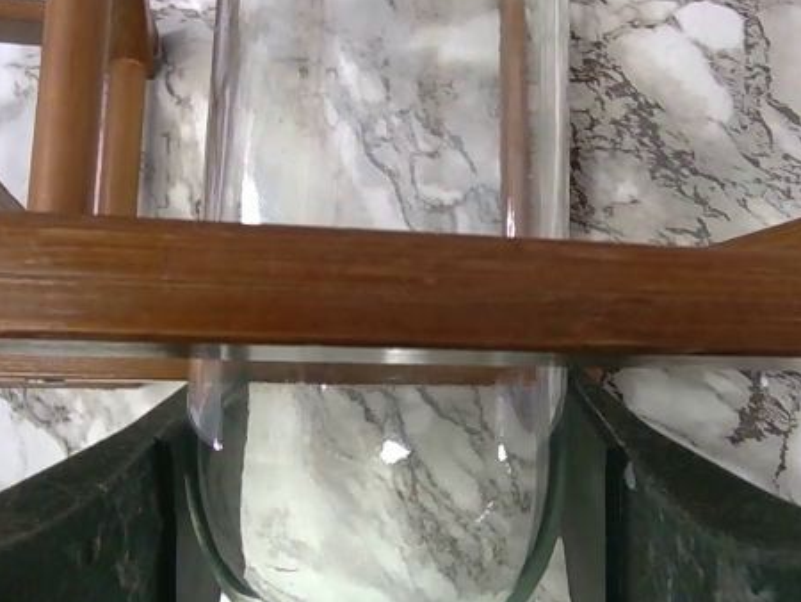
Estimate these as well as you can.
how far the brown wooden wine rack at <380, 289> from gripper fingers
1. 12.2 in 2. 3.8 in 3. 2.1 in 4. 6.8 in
2
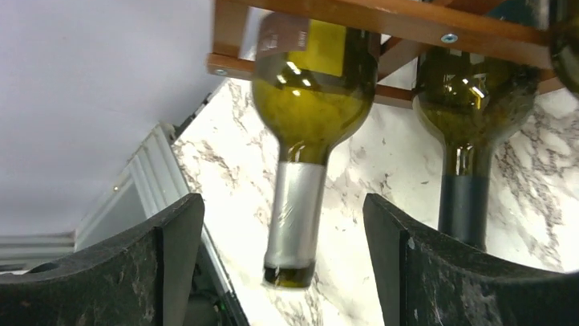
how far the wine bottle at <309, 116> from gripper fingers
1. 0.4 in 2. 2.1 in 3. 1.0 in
2
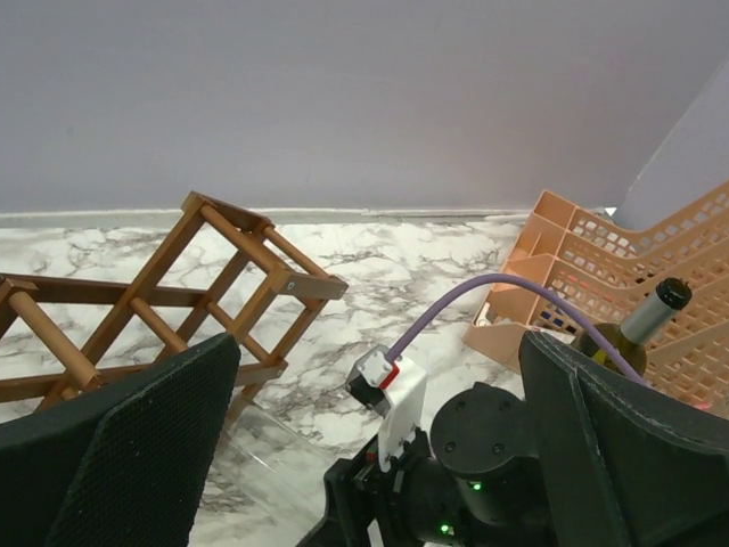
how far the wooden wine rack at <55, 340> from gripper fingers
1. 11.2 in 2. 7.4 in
1
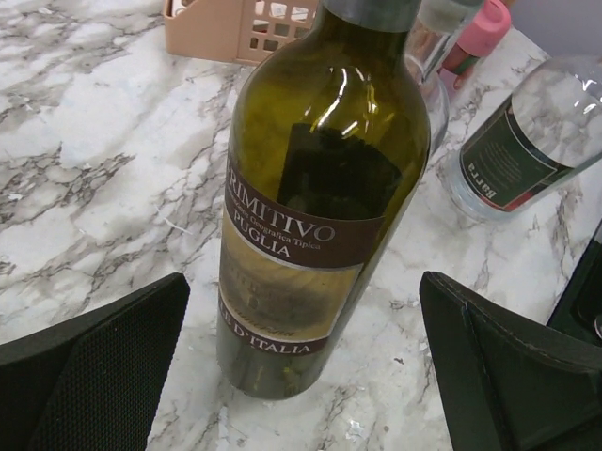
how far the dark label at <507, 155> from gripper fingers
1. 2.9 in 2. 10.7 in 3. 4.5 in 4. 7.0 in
2
